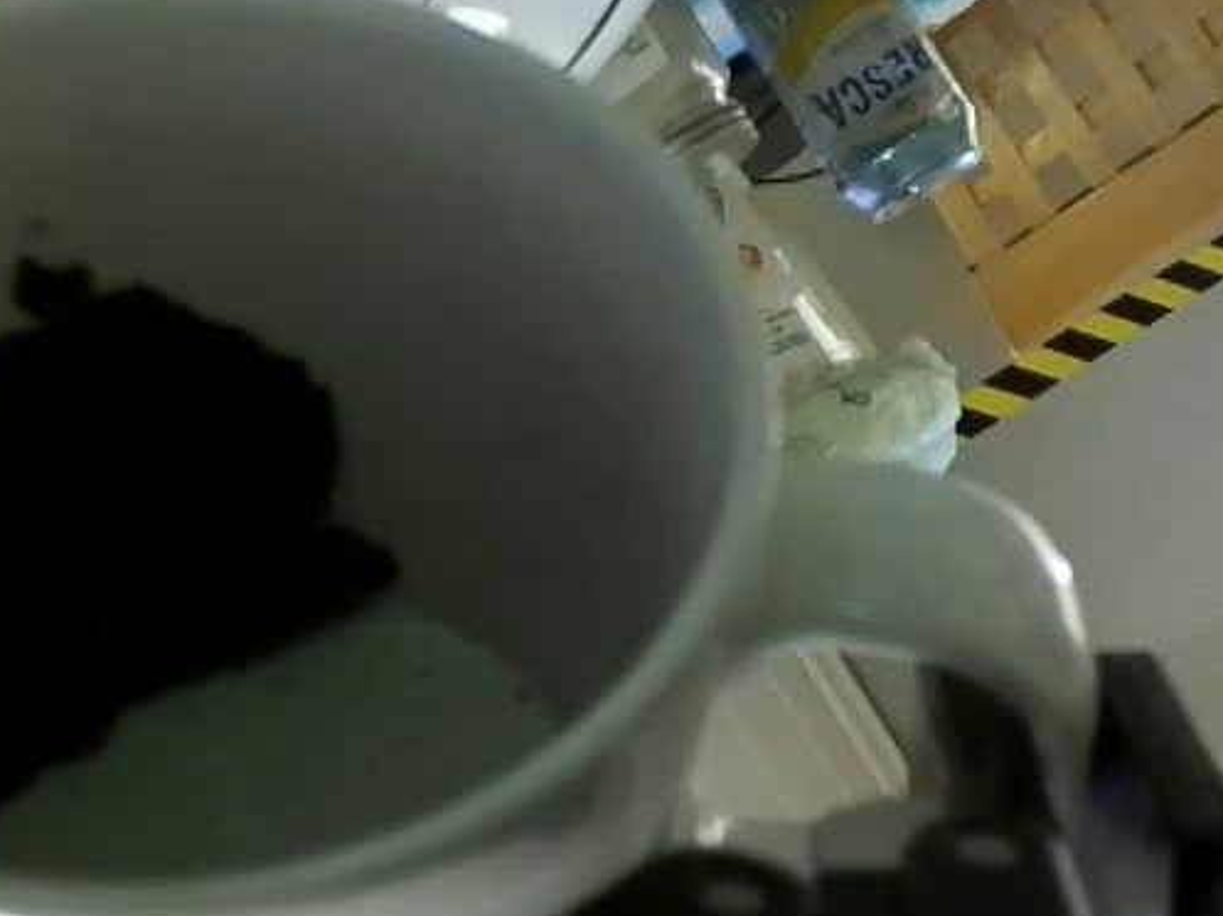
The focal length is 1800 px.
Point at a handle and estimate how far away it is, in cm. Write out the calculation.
Pixel: (909, 565)
Opposite edges: (773, 516), (1096, 695)
Apparent span = sqrt((1096 - 773)**2 + (695 - 516)**2) = 369 px
Physical span ~ 3.0 cm
Distance from the camera = focal length * physical span / apparent span = 1800 * 3.0 / 369 = 14.6 cm
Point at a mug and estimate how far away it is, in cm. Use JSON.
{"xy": [242, 141], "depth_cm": 16.7}
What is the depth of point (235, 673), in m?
0.203
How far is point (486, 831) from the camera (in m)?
0.123
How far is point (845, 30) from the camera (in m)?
0.620
